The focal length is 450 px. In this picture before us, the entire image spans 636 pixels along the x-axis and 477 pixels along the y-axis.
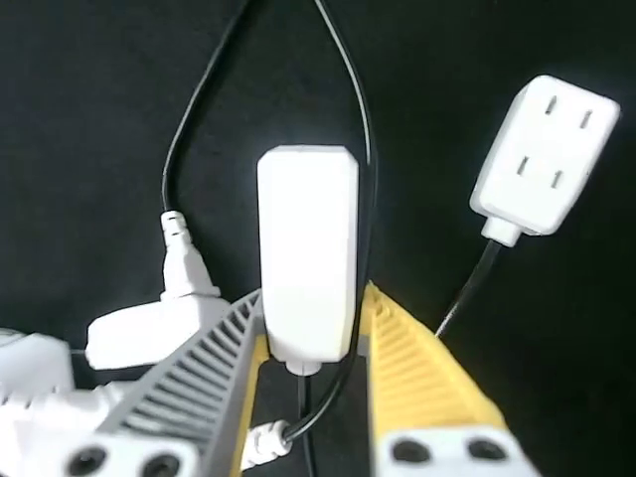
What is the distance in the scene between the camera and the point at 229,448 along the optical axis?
8.3cm

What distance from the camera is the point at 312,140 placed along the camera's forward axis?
187mm

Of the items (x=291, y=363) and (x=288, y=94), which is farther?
(x=288, y=94)

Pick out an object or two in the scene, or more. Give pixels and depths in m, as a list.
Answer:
- white outlet block [542, 160]: 0.155 m

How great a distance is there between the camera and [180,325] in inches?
6.45

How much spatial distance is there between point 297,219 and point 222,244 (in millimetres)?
91

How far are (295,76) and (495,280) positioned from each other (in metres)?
0.115

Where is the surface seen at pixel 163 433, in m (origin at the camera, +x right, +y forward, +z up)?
(-0.025, 0.079, -0.035)

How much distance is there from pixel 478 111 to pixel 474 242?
0.169 feet

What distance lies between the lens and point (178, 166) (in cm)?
19.5

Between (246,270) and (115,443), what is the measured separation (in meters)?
0.120

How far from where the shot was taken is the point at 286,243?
0.362ft

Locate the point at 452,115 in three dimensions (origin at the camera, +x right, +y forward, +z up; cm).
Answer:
(5.7, 17.9, 4.6)

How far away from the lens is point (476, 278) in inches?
7.04

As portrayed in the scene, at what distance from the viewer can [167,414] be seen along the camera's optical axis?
8.3cm

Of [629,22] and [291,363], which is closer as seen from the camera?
[291,363]

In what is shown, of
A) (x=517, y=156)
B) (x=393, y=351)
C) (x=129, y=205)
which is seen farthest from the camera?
(x=129, y=205)

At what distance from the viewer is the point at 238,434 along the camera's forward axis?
0.293 feet
